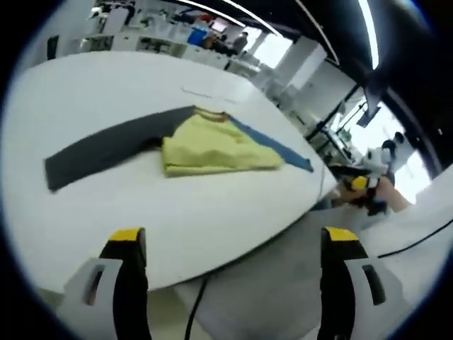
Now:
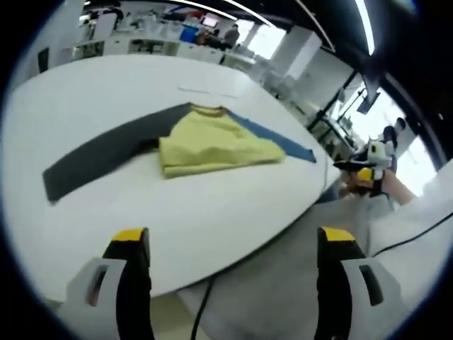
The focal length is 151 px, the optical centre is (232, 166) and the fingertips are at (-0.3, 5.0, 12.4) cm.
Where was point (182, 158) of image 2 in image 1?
[184, 158]
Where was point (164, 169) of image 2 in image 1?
[166, 168]
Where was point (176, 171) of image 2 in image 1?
[177, 171]
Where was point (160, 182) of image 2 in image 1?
[161, 180]
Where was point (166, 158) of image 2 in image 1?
[169, 157]
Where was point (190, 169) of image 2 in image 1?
[191, 170]
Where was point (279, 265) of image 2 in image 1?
[274, 267]
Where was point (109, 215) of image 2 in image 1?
[108, 209]
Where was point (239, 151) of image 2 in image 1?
[239, 156]
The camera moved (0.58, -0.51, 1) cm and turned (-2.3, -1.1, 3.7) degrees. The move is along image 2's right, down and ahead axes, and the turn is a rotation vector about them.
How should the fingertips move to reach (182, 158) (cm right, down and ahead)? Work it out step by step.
Match in image 1: (184, 158)
Lens distortion: small
Corrected for the turn = (184, 158) rotated by (2.3, 1.1, -3.7) degrees = (186, 155)
Parallax in x = 186 - 182 = 4 px, too small to triangulate
Estimated depth: about 27.5 cm
Right of the camera: about -9.6 cm
Down from the camera: about -1.6 cm
Offset = (right, down, depth) - fingertips = (-9.6, -1.6, 27.5) - (-0.3, 5.0, 12.4) = (-9.3, -6.6, 15.1) cm
Between the fingers? no
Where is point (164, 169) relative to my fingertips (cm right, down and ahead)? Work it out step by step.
Match in image 1: (166, 168)
Lens distortion: small
Corrected for the turn = (166, 168) rotated by (2.3, 1.1, -3.7) degrees = (170, 166)
Parallax in x = 170 - 164 = 6 px, too small to triangulate
Estimated depth: about 25.4 cm
Right of the camera: about -12.4 cm
Down from the camera: about 0.6 cm
Offset = (right, down, depth) - fingertips = (-12.4, 0.6, 25.4) - (-0.3, 5.0, 12.4) = (-12.1, -4.4, 13.0) cm
Between the fingers? no
